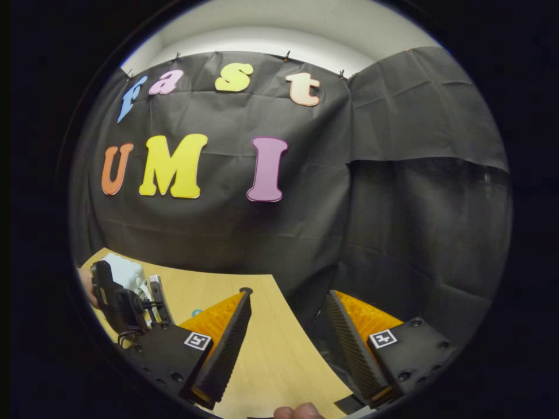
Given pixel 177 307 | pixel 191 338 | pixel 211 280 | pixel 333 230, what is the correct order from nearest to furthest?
pixel 191 338 → pixel 177 307 → pixel 211 280 → pixel 333 230

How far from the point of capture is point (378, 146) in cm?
87.5

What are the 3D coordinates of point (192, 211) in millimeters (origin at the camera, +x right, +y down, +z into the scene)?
(-385, 2, 789)

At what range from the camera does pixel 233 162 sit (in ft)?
2.680

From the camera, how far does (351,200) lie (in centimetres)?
104.1

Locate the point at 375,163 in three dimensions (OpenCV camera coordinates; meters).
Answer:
(0.508, -0.294, 0.913)

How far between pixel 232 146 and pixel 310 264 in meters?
0.788

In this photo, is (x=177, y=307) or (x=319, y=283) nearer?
(x=177, y=307)

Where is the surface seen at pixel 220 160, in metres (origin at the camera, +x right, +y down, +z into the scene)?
(-0.260, -0.252, 0.808)

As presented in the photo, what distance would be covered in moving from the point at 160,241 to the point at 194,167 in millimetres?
426

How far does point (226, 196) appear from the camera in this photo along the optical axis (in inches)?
32.25

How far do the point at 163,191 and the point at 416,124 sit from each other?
124.9cm

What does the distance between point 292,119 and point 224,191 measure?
534mm

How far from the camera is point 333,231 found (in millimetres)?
1041

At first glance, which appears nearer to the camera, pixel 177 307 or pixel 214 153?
pixel 177 307

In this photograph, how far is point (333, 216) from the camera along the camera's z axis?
1.021m

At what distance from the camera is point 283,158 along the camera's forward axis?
89.0 cm

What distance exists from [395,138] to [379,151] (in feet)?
0.407

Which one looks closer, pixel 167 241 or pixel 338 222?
pixel 167 241

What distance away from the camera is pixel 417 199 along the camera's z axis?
0.686m

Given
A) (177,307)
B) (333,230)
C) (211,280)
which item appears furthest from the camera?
(333,230)

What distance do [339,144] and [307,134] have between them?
0.735 ft

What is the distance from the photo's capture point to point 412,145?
27.57 inches
